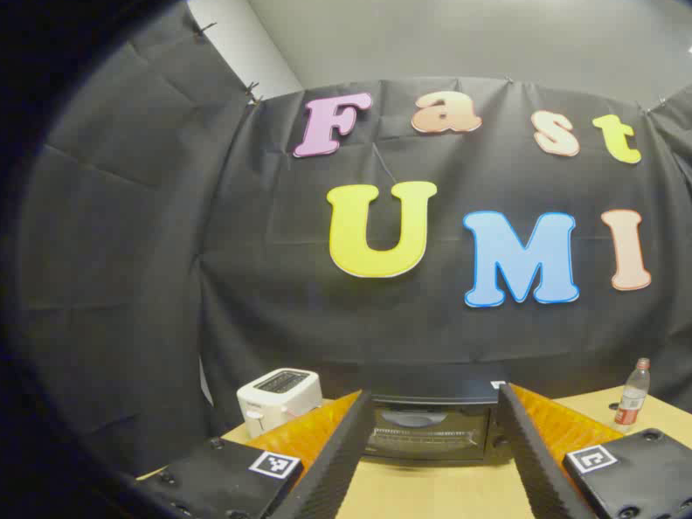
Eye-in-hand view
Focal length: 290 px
Comparing the white toaster near x=279, y=397 with the point at x=339, y=131, the object at greater depth is the point at x=339, y=131.
Straight-line distance, the point at x=249, y=391 to the white toaster near x=279, y=397: 8.1 cm.
The scene depth at the point at x=249, y=391 is 55.7 cm.
The point at x=331, y=236 and the point at x=503, y=289 differ in depth, and the closer of them is the point at x=503, y=289.
The z-distance from the camera to the point at x=251, y=285 is 94.6 cm.
Seen from the camera, the point at x=627, y=211 lies at a depth of 59.3 cm.
The 3D distance between the point at x=251, y=285 and the point at x=339, y=131 comes to 74.0 cm.
From the viewpoint of this photo, the point at x=236, y=431 is 58.6 cm away.
